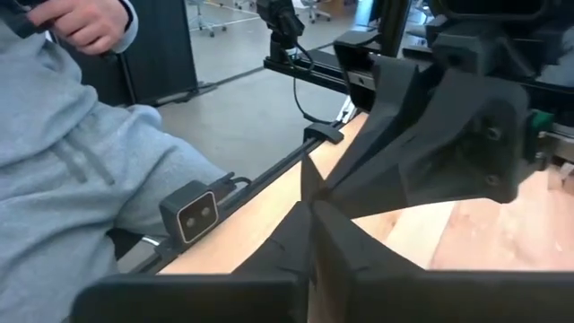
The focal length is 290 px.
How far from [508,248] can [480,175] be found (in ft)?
0.84

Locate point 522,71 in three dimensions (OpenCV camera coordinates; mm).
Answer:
(92, -36, 112)

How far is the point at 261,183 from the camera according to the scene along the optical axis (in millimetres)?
370

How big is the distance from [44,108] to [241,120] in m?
1.66

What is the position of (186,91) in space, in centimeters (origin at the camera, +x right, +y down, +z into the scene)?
(-82.0, -60.4, 243.2)

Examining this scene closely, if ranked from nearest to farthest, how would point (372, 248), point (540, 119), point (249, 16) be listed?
point (372, 248) < point (540, 119) < point (249, 16)

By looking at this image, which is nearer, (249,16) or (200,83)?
(200,83)

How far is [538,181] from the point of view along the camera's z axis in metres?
0.40

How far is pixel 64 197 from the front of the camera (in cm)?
43.5

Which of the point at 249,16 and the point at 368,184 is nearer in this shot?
the point at 368,184

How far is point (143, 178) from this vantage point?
51.7 centimetres

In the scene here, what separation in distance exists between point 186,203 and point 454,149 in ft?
0.71

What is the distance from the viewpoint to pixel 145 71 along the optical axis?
208.0 cm

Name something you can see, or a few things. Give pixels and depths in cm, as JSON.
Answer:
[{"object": "grey sweatshirt", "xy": [34, 97], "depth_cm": 46.0}]

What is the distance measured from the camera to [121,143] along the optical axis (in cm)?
52.8

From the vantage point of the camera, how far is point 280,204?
1.122 ft

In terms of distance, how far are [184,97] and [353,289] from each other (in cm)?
252.3

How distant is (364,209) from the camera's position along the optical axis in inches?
4.80
